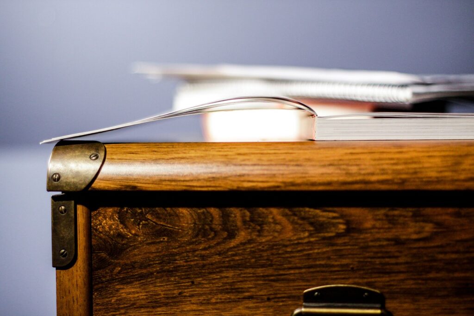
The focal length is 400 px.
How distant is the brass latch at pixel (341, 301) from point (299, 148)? Close to 0.116 m.
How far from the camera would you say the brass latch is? Depth: 0.289 m.
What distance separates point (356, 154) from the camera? I'd say 0.274 m.
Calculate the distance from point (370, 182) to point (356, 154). About 0.021 m apart.
